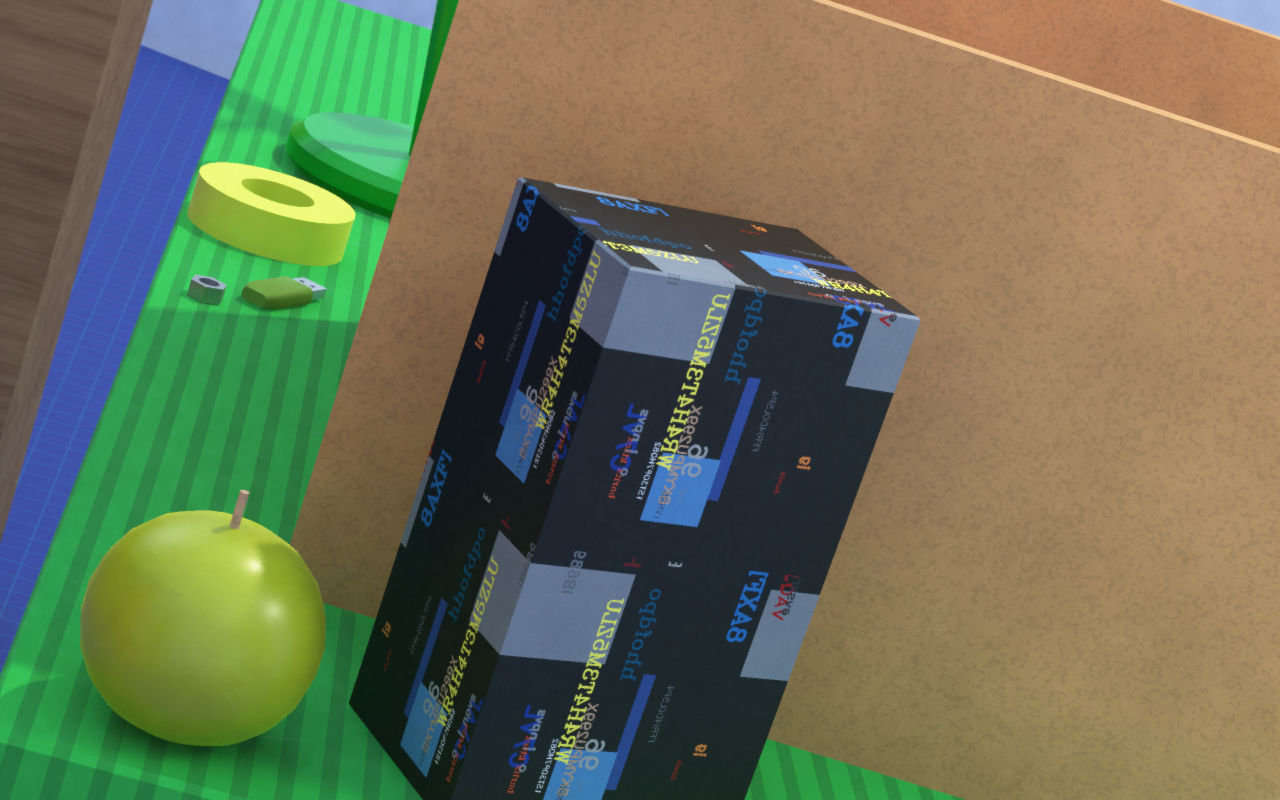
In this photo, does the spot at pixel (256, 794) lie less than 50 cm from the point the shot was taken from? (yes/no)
no
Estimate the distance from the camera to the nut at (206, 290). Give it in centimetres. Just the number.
115.7
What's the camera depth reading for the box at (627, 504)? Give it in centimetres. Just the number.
78.4
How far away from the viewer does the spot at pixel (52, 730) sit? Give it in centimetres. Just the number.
78.0
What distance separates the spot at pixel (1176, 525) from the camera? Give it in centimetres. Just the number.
90.8
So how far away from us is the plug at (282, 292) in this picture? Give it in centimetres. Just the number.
118.0
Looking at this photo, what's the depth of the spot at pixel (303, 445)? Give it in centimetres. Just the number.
104.4
